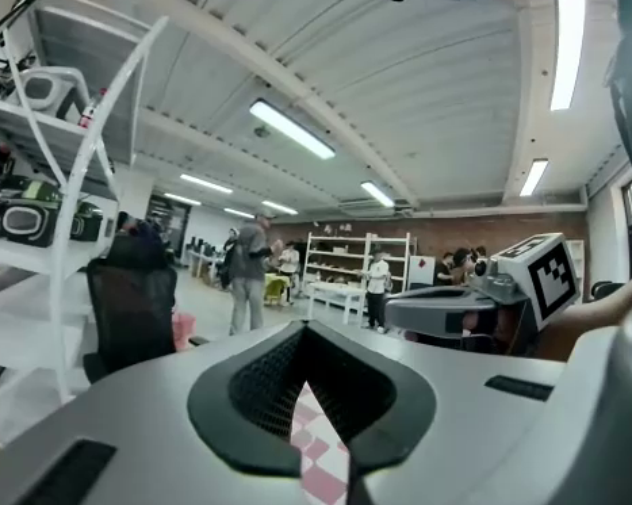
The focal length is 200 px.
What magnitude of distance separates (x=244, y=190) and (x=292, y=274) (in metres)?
2.462

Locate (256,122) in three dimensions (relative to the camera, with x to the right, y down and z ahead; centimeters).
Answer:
(-81.3, -177.3, 238.1)

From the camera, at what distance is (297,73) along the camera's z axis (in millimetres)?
1522

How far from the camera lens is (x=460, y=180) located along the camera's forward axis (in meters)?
3.198

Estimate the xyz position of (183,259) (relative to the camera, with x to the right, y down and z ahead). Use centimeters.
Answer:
(-364.5, 28.1, 505.8)

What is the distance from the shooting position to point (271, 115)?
67.72 inches

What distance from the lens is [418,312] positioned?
0.583ft

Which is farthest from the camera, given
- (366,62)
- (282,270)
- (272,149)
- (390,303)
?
(282,270)

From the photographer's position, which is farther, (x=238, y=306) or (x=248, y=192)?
(x=248, y=192)

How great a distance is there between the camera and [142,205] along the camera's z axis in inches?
164.33

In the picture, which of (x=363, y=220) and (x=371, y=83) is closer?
(x=371, y=83)

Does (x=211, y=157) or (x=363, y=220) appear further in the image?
(x=363, y=220)

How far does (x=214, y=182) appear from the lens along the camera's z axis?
4.197 metres

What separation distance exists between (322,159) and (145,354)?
3.379m

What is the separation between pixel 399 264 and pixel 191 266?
549.6 centimetres

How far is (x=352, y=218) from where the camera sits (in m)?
5.380

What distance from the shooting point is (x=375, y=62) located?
130.2 cm

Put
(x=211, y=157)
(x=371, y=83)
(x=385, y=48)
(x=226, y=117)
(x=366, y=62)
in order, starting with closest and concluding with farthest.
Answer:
(x=385, y=48)
(x=366, y=62)
(x=371, y=83)
(x=226, y=117)
(x=211, y=157)

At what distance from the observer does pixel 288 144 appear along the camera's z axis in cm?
287.1

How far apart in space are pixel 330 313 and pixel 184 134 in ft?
14.173

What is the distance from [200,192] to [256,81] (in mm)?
3741

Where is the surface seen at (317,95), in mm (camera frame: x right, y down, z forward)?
(36, -1653, 1781)

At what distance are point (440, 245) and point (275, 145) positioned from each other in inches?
156.79
